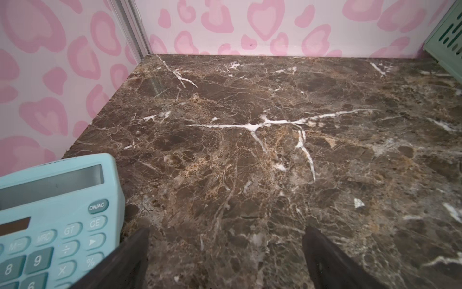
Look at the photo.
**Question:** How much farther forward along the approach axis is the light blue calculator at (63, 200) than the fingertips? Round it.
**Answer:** About 5 cm.

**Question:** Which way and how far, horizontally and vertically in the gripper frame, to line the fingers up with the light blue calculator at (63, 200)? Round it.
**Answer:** 15 cm left, 2 cm down.

